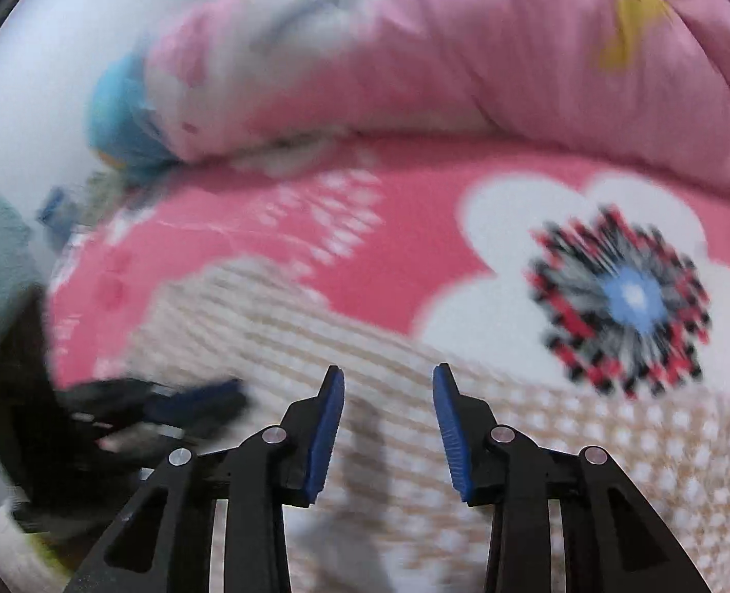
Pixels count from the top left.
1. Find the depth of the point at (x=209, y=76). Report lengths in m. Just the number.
0.242
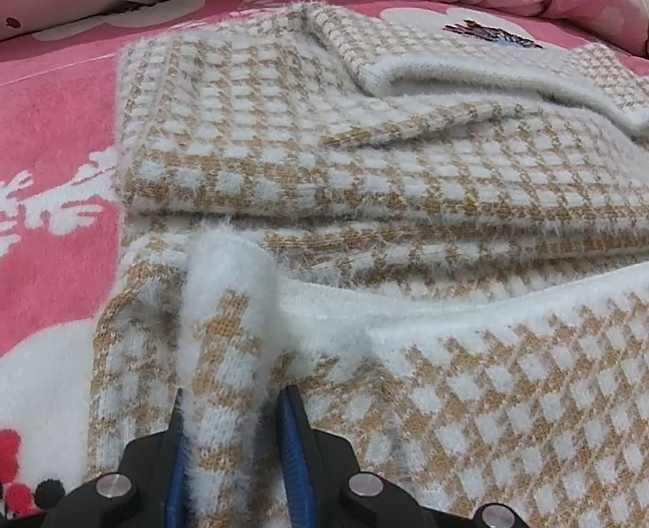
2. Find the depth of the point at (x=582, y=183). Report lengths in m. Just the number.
0.158
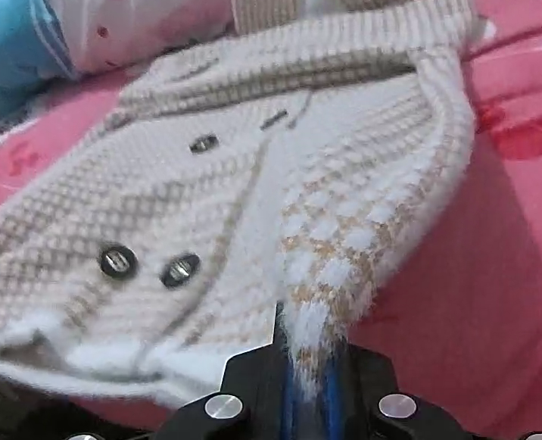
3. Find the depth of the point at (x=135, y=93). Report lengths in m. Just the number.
0.538
